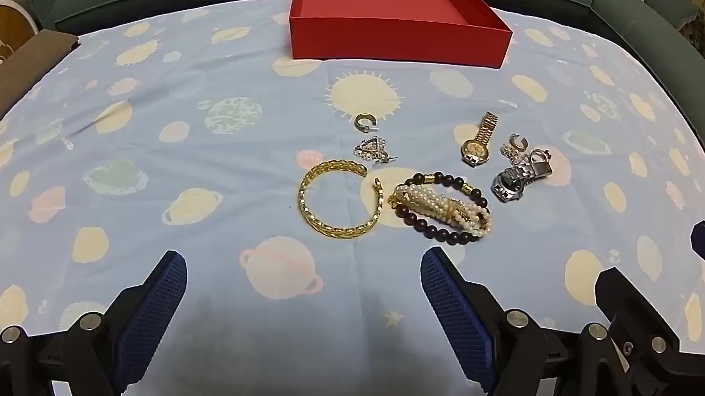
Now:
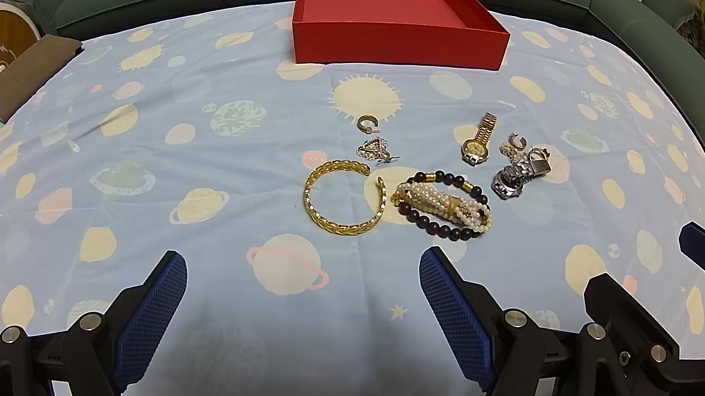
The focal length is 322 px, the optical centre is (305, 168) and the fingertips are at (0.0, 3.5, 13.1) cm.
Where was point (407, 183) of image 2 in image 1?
[405, 185]
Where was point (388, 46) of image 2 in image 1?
[388, 42]
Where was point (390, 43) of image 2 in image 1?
[394, 41]
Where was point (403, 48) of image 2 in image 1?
[403, 45]
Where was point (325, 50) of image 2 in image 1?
[323, 46]
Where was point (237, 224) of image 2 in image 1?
[230, 225]
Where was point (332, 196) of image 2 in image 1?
[328, 198]
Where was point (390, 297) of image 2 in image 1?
[385, 302]
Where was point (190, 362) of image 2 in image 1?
[182, 366]
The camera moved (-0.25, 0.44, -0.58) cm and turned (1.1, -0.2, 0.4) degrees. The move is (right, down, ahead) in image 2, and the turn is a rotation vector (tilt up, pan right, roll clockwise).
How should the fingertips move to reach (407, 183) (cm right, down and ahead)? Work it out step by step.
In image 1: (405, 185)
Lens distortion: small
Corrected for the turn = (405, 185) rotated by (-1.1, 0.2, -0.4) degrees = (406, 191)
Parallax in y = 191 − 183 = 8 px, too small to triangulate
Depth ≈ 22.2 cm
Right of the camera ≈ 7.3 cm
Down from the camera ≈ 1.0 cm
Offset = (right, down, depth) − fingertips = (7.3, 1.0, 22.2) − (0.0, 3.5, 13.1) = (7.3, -2.5, 9.1) cm
Would closing now pinch that exact spot? no
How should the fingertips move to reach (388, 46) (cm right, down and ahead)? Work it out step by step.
In image 1: (388, 42)
Lens distortion: small
Corrected for the turn = (388, 42) rotated by (-1.1, 0.2, -0.4) degrees = (388, 48)
Parallax in y = 48 − 46 = 2 px, too small to triangulate
Depth ≈ 30.7 cm
Right of the camera ≈ 8.6 cm
Down from the camera ≈ -12.6 cm
Offset = (right, down, depth) − fingertips = (8.6, -12.6, 30.7) − (0.0, 3.5, 13.1) = (8.6, -16.1, 17.6) cm
Would closing now pinch that exact spot? no
